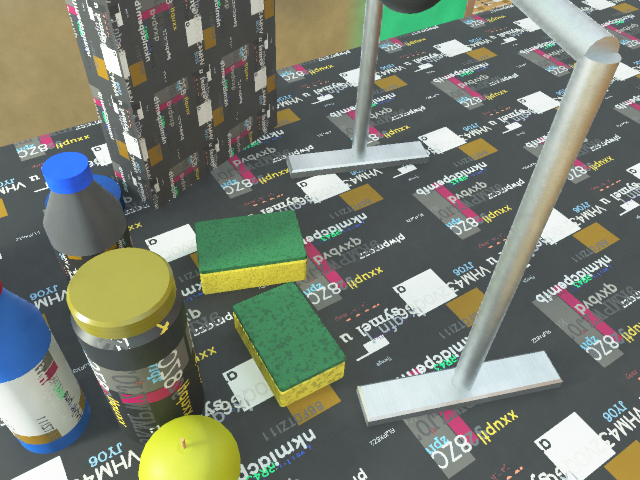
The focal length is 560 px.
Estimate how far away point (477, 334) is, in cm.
37.9
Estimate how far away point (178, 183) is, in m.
0.58
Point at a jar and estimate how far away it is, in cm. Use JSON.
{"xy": [136, 339], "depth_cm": 31.2}
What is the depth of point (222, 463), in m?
0.34
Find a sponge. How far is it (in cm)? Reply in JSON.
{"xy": [288, 343], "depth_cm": 43.2}
